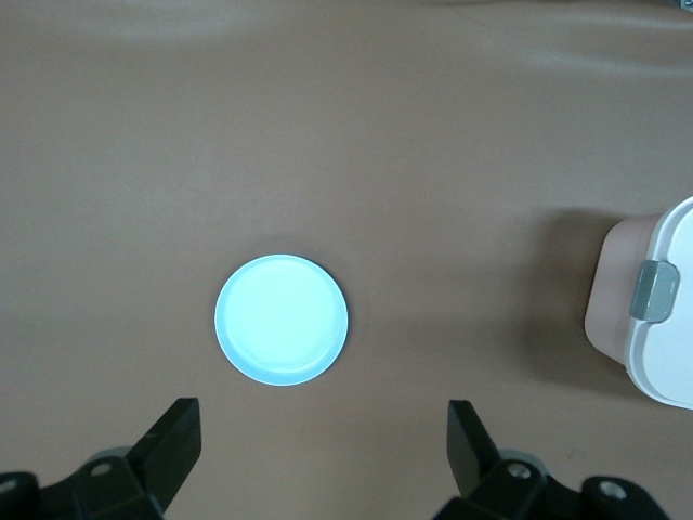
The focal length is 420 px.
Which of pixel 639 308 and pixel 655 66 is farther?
pixel 655 66

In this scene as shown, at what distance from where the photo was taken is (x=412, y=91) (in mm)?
580

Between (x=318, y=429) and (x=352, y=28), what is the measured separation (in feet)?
1.874

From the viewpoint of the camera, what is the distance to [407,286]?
1.973ft

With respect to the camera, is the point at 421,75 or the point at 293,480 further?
the point at 293,480

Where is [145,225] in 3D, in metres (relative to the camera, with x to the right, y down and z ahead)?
(-0.291, -0.055, 0.594)

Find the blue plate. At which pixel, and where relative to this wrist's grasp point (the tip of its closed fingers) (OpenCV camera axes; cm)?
(283, 322), offset (-8.5, 2.0, 43.8)

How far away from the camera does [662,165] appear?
58.8 centimetres

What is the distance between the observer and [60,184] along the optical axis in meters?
0.590

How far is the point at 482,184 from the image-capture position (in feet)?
1.936

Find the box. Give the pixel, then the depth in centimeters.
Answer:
(650, 315), 44.6 centimeters

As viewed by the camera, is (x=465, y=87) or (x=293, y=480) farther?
(x=293, y=480)

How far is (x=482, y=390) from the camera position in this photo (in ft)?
2.013

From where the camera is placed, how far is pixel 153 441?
4.72 inches

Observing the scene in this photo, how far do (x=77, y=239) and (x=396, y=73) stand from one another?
51.0cm

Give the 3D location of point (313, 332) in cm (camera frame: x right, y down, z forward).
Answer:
(-5.2, 9.7, 60.2)

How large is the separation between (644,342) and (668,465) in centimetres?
31.6

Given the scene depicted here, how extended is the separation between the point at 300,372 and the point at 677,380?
454 millimetres

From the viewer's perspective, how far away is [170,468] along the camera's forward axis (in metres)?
0.127
